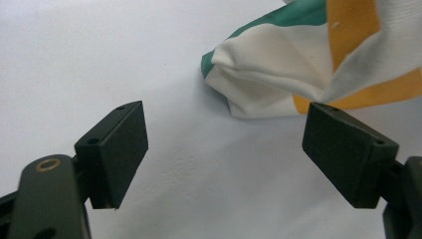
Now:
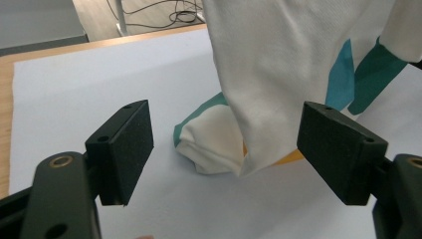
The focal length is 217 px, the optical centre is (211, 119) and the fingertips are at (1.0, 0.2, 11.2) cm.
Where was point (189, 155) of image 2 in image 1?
[223, 90]
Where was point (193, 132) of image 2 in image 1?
[232, 51]
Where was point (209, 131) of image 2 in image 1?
[257, 46]
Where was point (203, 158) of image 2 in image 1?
[242, 93]
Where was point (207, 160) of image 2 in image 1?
[248, 96]
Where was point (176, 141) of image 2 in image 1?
[206, 70]
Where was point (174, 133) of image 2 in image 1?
[202, 64]
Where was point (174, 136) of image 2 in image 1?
[202, 67]
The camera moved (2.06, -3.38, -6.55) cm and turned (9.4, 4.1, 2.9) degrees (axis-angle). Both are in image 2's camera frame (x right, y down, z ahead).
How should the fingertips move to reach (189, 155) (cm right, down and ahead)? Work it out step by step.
Match in image 1: (223, 90)
Lens distortion: small
Without the rotation = (223, 90) rotated by (-9.4, -4.1, -2.9) degrees = (207, 126)
Disparity in y = 126 - 155 = -29 px
Pixels from centre = 126 - 119 = 7 px
Depth = (focal length * move down - pixels from centre * move ahead) / disparity = (217 * (-3.38) - 7 * (-6.55)) / (-29) = (-733.46 - (-45.85)) / (-29) = -687.61 / (-29) = 23.7 cm
Right of the camera = (x - centre x) * depth / focal length = (189 - 211) * 23.7 / 217 = -2.4 cm
Down from the camera = (y - centre y) * depth / focal length = (155 - 119) * 23.7 / 217 = 3.9 cm
Offset = (right, down, depth) - fingertips = (-2.4, 3.9, 23.7) - (1.0, 0.2, 11.2) = (-3.4, 3.7, 12.5) cm
Would the fingertips close on that exact spot? no
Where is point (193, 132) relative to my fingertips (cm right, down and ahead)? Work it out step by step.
Match in image 1: (232, 51)
Lens distortion: small
Without the rotation = (232, 51) rotated by (-9.4, -4.1, -2.9) degrees = (213, 88)
Disparity in y = 88 - 132 = -44 px
Pixels from centre = 88 - 119 = -31 px
Depth = (focal length * move down - pixels from centre * move ahead) / disparity = (217 * (-3.38) - (-31) * (-6.55)) / (-44) = (-733.46 - 203.05) / (-44) = -936.51 / (-44) = 21.3 cm
Right of the camera = (x - centre x) * depth / focal length = (193 - 211) * 21.3 / 217 = -1.8 cm
Down from the camera = (y - centre y) * depth / focal length = (132 - 119) * 21.3 / 217 = 1.3 cm
Offset = (right, down, depth) - fingertips = (-1.8, 1.3, 21.3) - (1.0, 0.2, 11.2) = (-2.8, 1.1, 10.1) cm
Would the fingertips close on that exact spot? no
